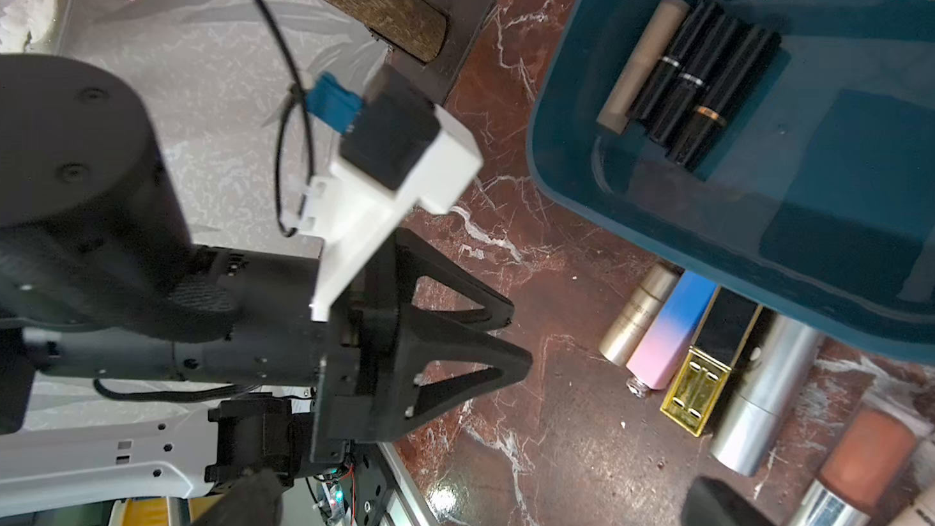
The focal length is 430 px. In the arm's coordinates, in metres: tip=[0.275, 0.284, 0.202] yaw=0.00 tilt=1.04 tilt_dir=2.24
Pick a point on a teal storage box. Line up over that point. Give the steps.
Teal storage box: at (894, 203)
Spot straight below the gripper: (742, 435)
Gap right in the image ~ 0.071 m
Gap up in the image ~ 0.097 m
Image right, in the arm's axes = (cos(yaw), sin(yaw)) = (cos(0.00), sin(0.00)) = (1.000, 0.000)
Image up, in the arm's axes = (-sin(yaw), cos(yaw)) = (0.000, 1.000)
Move = gap right * image right + gap up * image up = 0.071 * (1.000, 0.000) + 0.097 * (0.000, 1.000) = (0.071, 0.097) m
Target = tip + move = (0.275, 0.284) + (0.071, 0.097) = (0.346, 0.381) m
Length of the move = sqrt(0.071**2 + 0.097**2) = 0.120 m
Lined up to begin with (within 0.02 m)? 0.120 >= 0.02, so no
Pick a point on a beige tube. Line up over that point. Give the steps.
Beige tube: at (672, 9)
Spot straight below the gripper: (742, 435)
Gap right in the image ~ -0.004 m
Gap up in the image ~ 0.236 m
Image right, in the arm's axes = (cos(yaw), sin(yaw)) = (cos(0.00), sin(0.00)) = (1.000, 0.000)
Image up, in the arm's axes = (-sin(yaw), cos(yaw)) = (0.000, 1.000)
Move = gap right * image right + gap up * image up = -0.004 * (1.000, 0.000) + 0.236 * (0.000, 1.000) = (-0.004, 0.236) m
Target = tip + move = (0.275, 0.284) + (-0.004, 0.236) = (0.271, 0.520) m
Length of the move = sqrt((-0.004)**2 + 0.236**2) = 0.236 m
Lined up to begin with (within 0.02 m)? 0.236 >= 0.02, so no
